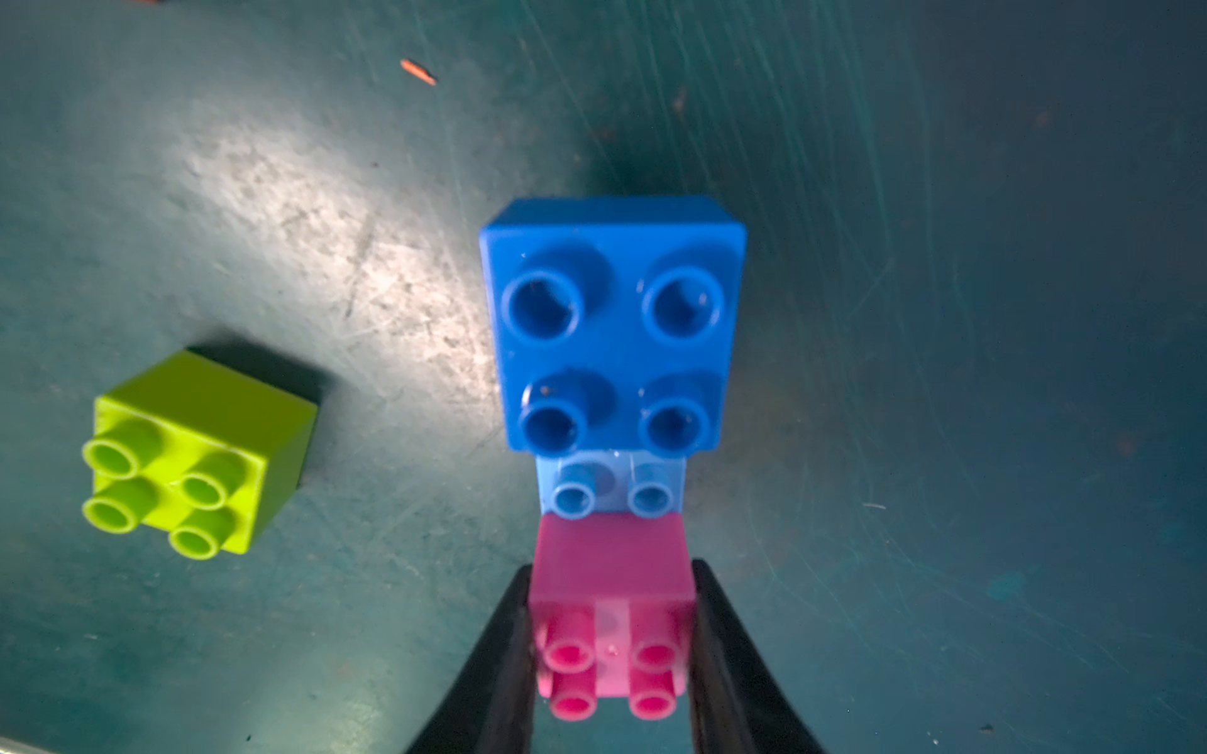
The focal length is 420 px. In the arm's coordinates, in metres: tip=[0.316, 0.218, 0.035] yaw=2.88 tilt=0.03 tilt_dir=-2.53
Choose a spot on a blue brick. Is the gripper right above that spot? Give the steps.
Blue brick: at (614, 328)
Where the gripper would land: (622, 611)
Offset right in the picture: about -0.004 m
Offset up in the picture: about 0.065 m
Picture right, in the arm's axes = (cos(yaw), sin(yaw)) = (cos(2.88), sin(2.88)) = (-0.966, 0.259)
Picture up, in the arm's axes = (-sin(yaw), cos(yaw)) = (-0.259, -0.966)
Move = offset right * picture right + offset up * picture up = -0.004 * (-0.966, 0.259) + 0.065 * (-0.259, -0.966) = (-0.013, -0.064) m
New position = tip + move = (0.316, 0.218) + (-0.013, -0.064) = (0.303, 0.154) m
Length of the move = sqrt((-0.013)^2 + (-0.064)^2) = 0.065 m
Lined up (within 0.02 m)? 0.065 >= 0.02, so no
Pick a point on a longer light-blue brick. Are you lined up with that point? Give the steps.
Longer light-blue brick: at (611, 485)
Where the gripper would land: (622, 611)
Offset right in the picture: about -0.003 m
Offset up in the picture: about 0.030 m
Picture right, in the arm's axes = (cos(yaw), sin(yaw)) = (cos(2.88), sin(2.88)) = (-0.966, 0.259)
Picture up, in the arm's axes = (-sin(yaw), cos(yaw)) = (-0.259, -0.966)
Move = offset right * picture right + offset up * picture up = -0.003 * (-0.966, 0.259) + 0.030 * (-0.259, -0.966) = (-0.005, -0.030) m
New position = tip + move = (0.316, 0.218) + (-0.005, -0.030) = (0.311, 0.188) m
Length of the move = sqrt((-0.005)^2 + (-0.030)^2) = 0.030 m
Lined up (within 0.02 m)? 0.030 >= 0.02, so no
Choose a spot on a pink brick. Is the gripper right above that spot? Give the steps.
Pink brick: at (611, 560)
Where the gripper would land: (622, 611)
Offset right in the picture: about -0.003 m
Offset up in the picture: about 0.022 m
Picture right, in the arm's axes = (cos(yaw), sin(yaw)) = (cos(2.88), sin(2.88)) = (-0.966, 0.259)
Picture up, in the arm's axes = (-sin(yaw), cos(yaw)) = (-0.259, -0.966)
Move = offset right * picture right + offset up * picture up = -0.003 * (-0.966, 0.259) + 0.022 * (-0.259, -0.966) = (-0.003, -0.022) m
New position = tip + move = (0.316, 0.218) + (-0.003, -0.022) = (0.313, 0.196) m
Length of the move = sqrt((-0.003)^2 + (-0.022)^2) = 0.022 m
Lined up (within 0.02 m)? 0.022 >= 0.02, so no
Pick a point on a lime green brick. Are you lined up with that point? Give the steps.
Lime green brick: at (196, 450)
Where the gripper would land: (622, 611)
Offset right in the picture: about -0.089 m
Offset up in the picture: about 0.034 m
Picture right, in the arm's axes = (cos(yaw), sin(yaw)) = (cos(2.88), sin(2.88)) = (-0.966, 0.259)
Picture up, in the arm's axes = (-sin(yaw), cos(yaw)) = (-0.259, -0.966)
Move = offset right * picture right + offset up * picture up = -0.089 * (-0.966, 0.259) + 0.034 * (-0.259, -0.966) = (0.077, -0.056) m
New position = tip + move = (0.316, 0.218) + (0.077, -0.056) = (0.393, 0.162) m
Length of the move = sqrt(0.077^2 + (-0.056)^2) = 0.095 m
Lined up (within 0.02 m)? 0.095 >= 0.02, so no
